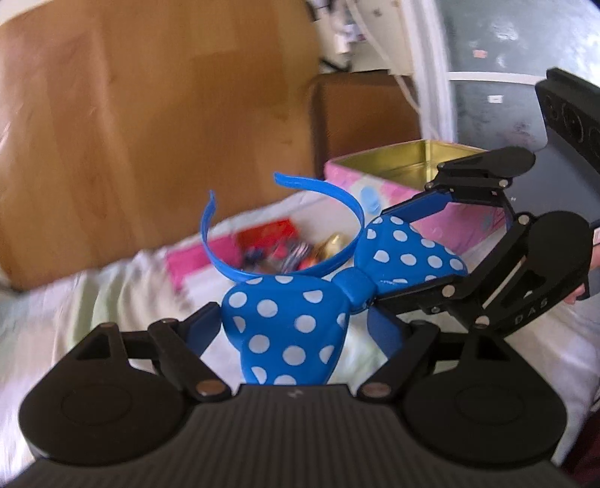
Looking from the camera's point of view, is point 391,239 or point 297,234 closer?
point 391,239

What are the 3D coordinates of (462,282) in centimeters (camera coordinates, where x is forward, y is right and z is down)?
(11.9, 8.4, 2.0)

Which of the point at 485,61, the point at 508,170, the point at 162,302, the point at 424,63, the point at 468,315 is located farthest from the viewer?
the point at 424,63

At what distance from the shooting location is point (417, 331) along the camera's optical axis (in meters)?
0.092

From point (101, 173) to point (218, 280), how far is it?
30.3cm

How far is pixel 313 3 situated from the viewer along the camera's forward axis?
450mm

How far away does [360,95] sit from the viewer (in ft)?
1.837

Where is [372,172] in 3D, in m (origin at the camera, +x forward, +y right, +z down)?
(0.571, 0.171, -0.148)

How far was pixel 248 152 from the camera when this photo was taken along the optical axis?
0.516 m

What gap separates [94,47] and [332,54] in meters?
0.486

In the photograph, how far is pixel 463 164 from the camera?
17.5cm

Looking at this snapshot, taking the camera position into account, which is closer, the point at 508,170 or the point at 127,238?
the point at 508,170

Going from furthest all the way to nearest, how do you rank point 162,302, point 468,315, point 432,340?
1. point 162,302
2. point 468,315
3. point 432,340

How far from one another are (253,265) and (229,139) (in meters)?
0.266

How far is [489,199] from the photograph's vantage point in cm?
15.7

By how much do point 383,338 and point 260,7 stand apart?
581mm

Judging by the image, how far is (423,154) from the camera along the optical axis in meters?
0.615

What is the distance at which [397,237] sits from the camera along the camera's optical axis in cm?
17.5

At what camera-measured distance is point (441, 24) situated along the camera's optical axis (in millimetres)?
490

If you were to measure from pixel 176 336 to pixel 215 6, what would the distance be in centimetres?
54.7

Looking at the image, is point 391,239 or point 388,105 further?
point 388,105

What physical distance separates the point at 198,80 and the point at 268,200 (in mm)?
276

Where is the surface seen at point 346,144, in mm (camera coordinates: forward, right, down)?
(591, 120, -217)
